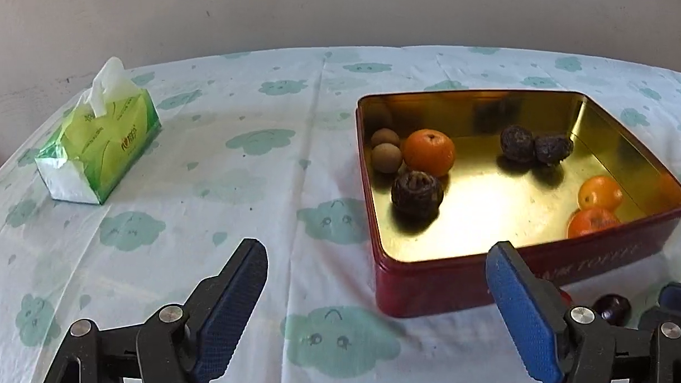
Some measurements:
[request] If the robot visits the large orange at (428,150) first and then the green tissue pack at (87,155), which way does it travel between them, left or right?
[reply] Left
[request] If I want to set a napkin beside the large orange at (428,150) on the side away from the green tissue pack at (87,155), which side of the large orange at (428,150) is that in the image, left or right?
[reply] Right
